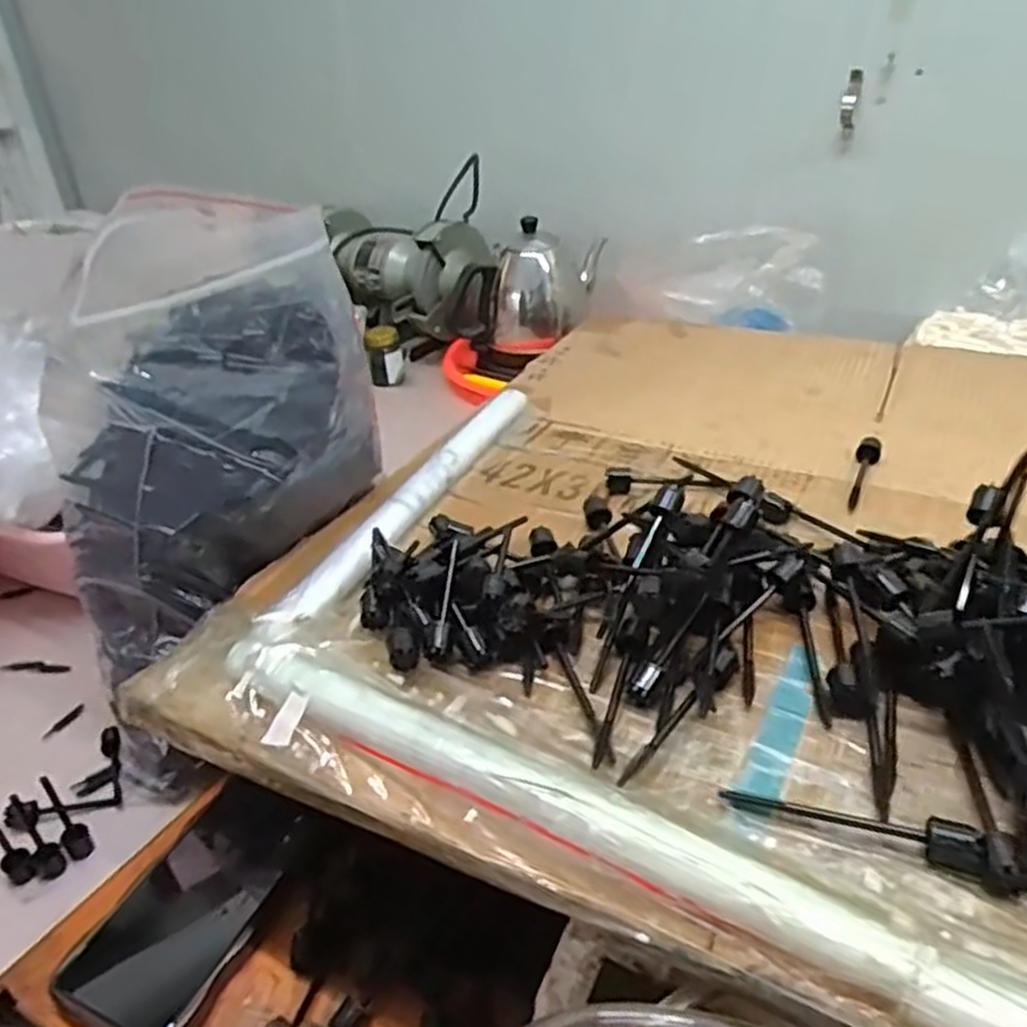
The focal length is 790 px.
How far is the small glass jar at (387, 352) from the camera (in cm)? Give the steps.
Edge pixels: (379, 325), (393, 387)
True size ~ 8.2 cm
Size in pixels = sqrt((393 - 379)**2 + (387 - 325)**2) = 64 px
Depth = focal length * true size / size in pixels = 790 * 8.2 / 64 = 101.2 cm
